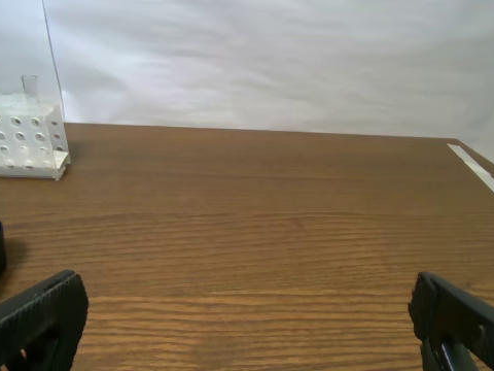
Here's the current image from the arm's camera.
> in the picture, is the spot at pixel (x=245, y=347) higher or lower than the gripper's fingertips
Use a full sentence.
In the picture, the spot at pixel (x=245, y=347) appears lower than the gripper's fingertips.
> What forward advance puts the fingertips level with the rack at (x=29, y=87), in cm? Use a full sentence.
The forward offset of the rack at (x=29, y=87) from the gripper's fingertips along the tool axis is 33.8 cm.
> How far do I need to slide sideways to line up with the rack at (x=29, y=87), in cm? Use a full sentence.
The left/right displacement of the rack at (x=29, y=87) relative to the tool tip is 27.2 cm left.
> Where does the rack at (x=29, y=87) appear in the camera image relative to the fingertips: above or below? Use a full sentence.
In the camera image, the rack at (x=29, y=87) is above the fingertips.
